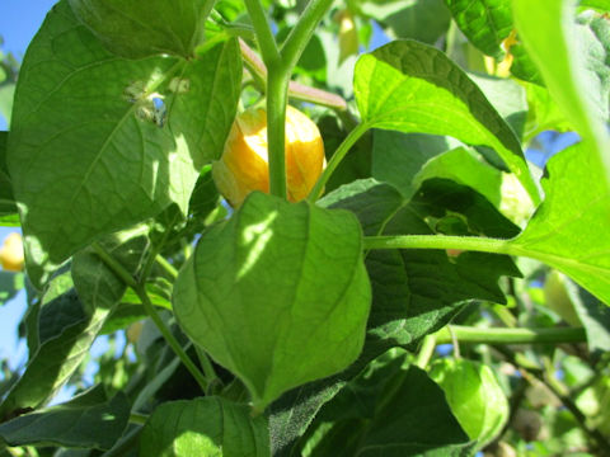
The green stem @ (511,335) has a width of 0.005 m.
The ripening fruit husk @ (254,156) is approximately 0.031 m in width.
The ripening fruit husk @ (254,156) appears at a camera distance of 0.283 m.
The distance between the camera and the green stem @ (511,335) comes out to 0.390 m.
